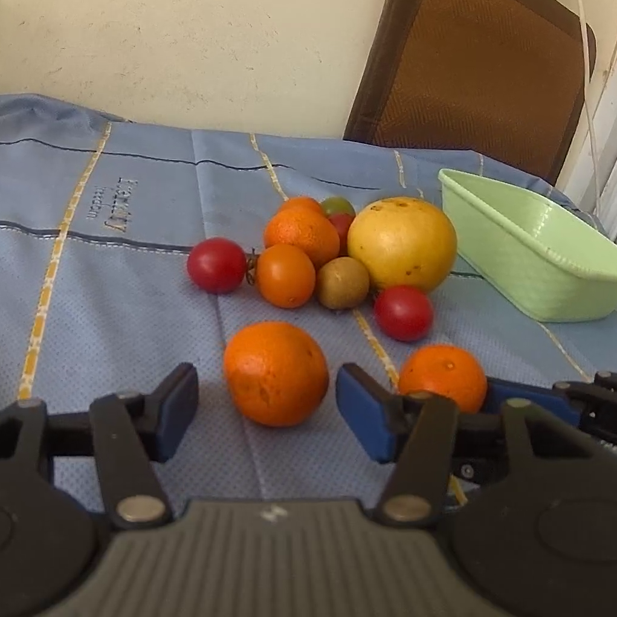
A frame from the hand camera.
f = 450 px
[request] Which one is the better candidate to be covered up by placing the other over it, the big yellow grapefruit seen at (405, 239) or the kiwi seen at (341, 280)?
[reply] the kiwi
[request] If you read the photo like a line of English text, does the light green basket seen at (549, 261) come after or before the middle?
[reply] after
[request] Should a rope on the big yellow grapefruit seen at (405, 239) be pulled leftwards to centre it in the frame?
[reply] yes
